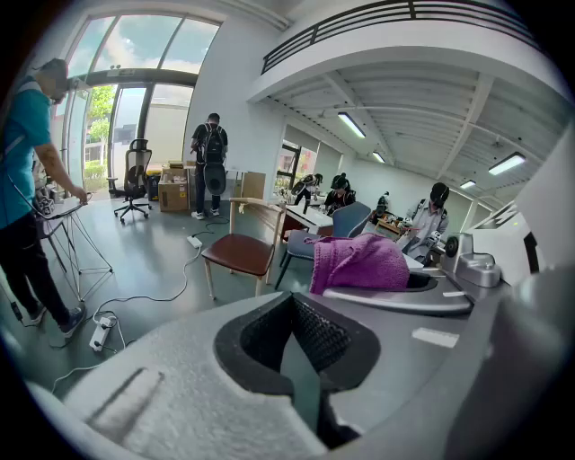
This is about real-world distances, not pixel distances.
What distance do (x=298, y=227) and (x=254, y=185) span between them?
1.971m

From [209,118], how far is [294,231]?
198.5 cm

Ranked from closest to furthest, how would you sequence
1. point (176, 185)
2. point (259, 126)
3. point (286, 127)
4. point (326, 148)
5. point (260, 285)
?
point (260, 285), point (176, 185), point (259, 126), point (286, 127), point (326, 148)

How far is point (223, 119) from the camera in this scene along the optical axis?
2.179 meters

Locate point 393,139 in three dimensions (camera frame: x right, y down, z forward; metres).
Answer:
(2.802, -2.406, 2.737)

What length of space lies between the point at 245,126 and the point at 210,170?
5.772 ft

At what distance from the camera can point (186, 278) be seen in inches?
35.70

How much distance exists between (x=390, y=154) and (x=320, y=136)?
2510mm

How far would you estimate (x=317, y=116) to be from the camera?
117.15 inches

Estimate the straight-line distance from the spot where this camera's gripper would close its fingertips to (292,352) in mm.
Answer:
863

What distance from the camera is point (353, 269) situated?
99 millimetres

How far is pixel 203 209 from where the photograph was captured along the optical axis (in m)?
1.887

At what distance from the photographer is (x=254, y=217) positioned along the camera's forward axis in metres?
2.365

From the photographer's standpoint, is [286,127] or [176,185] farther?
[286,127]

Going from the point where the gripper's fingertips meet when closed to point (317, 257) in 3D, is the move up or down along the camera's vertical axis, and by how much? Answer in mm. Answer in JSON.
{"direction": "up", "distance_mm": 29}

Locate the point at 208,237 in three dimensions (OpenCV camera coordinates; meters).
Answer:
(-0.973, 0.107, 1.491)

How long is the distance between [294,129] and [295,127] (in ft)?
0.336

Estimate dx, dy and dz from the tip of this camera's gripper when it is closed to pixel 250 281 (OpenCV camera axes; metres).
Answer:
(-0.341, 0.391, 0.962)

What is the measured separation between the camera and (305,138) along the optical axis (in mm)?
3822

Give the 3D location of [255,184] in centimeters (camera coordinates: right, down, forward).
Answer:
(-87.7, -113.1, 332.4)

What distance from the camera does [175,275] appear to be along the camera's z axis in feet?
2.916

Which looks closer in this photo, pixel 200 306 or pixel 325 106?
pixel 200 306

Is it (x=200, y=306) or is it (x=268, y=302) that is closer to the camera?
(x=268, y=302)

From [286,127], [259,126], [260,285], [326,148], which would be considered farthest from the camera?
[326,148]

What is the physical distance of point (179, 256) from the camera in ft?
3.544

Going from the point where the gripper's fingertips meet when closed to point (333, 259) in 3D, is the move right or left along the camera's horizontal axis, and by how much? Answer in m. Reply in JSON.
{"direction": "right", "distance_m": 0.028}

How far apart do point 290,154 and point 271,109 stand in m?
1.439
